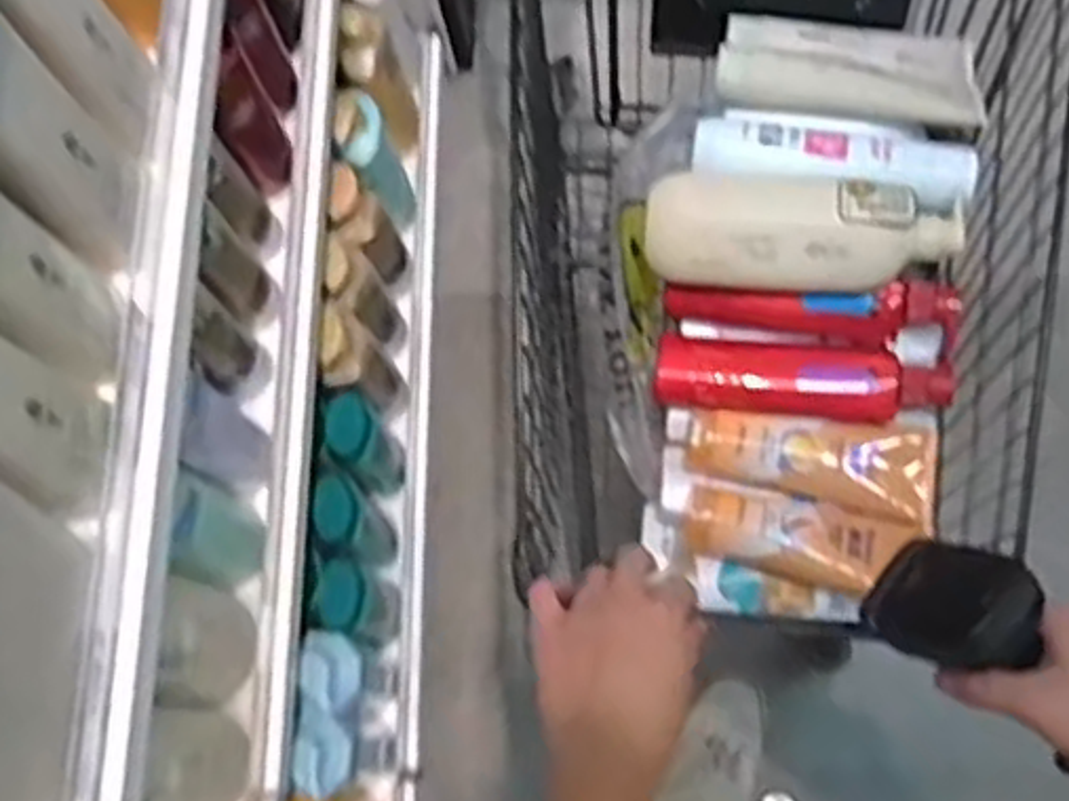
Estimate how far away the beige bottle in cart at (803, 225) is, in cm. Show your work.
Opposite edges: (644, 227), (965, 244)
Actual span ≈ 24.9 cm
Apparent span = √((965 - 644)² + (244 - 227)²) = 321 px
Focal length ≈ 1170 px
Distance from the camera = focal length · actual span / apparent span = 1170 · 24.9 / 321 = 90.8 cm
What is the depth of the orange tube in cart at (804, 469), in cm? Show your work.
Opposite edges: (666, 445), (937, 466)
Actual span ≈ 21.4 cm
Apparent span = √((937 - 666)² + (466 - 445)²) = 272 px
Distance from the camera = focal length · actual span / apparent span = 1170 · 21.4 / 272 = 92.1 cm
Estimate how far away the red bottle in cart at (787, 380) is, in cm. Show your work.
Opposite edges: (654, 370), (953, 393)
Actual span ≈ 23.9 cm
Apparent span = √((953 - 654)² + (393 - 370)²) = 300 px
Distance from the camera = focal length · actual span / apparent span = 1170 · 23.9 / 300 = 93.2 cm
